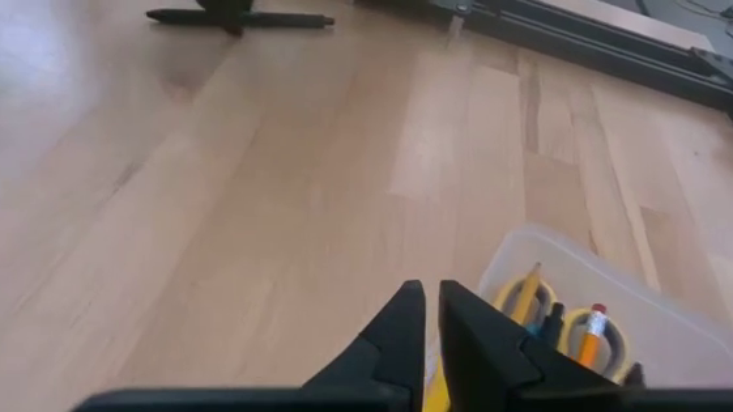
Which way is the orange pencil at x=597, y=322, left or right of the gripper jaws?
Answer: right
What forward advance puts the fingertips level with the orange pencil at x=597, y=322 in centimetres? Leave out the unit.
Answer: 9.2
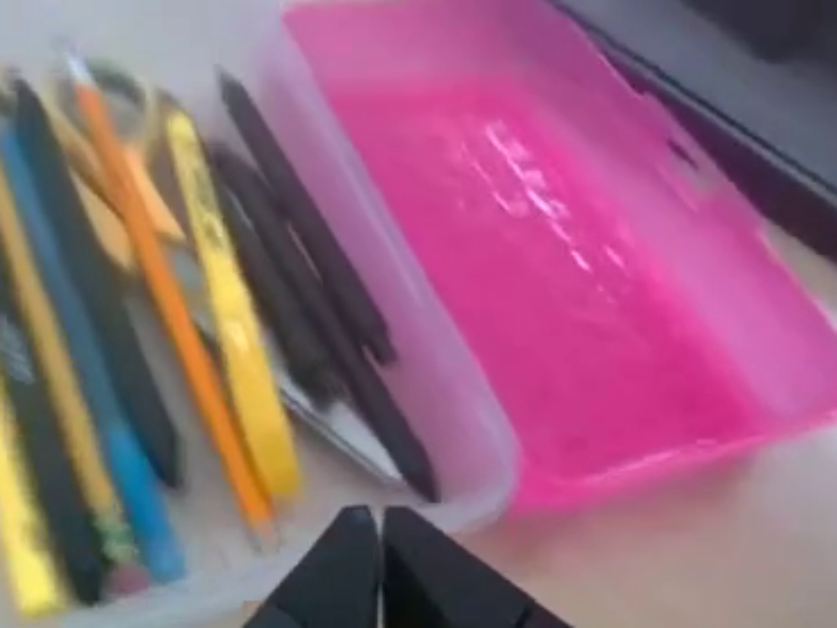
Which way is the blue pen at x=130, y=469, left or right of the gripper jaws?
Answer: left
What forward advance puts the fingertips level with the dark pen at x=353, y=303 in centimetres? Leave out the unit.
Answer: 11.6
